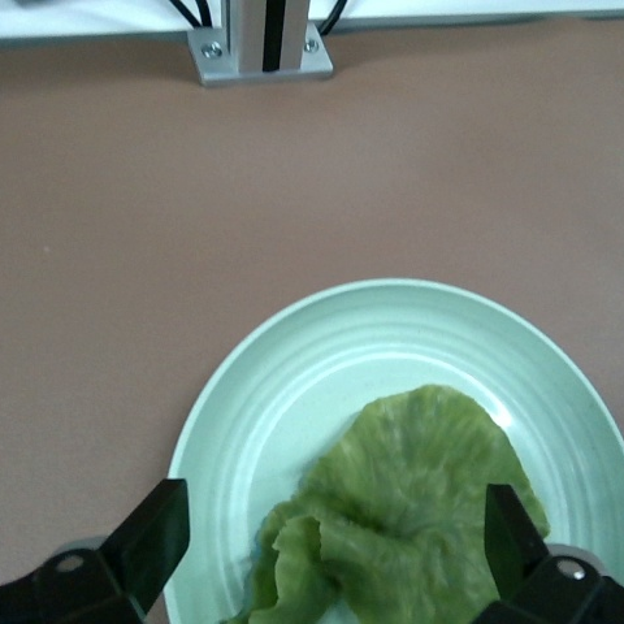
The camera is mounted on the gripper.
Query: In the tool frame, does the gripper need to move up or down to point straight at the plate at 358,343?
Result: up
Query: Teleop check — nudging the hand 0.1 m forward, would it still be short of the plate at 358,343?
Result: no
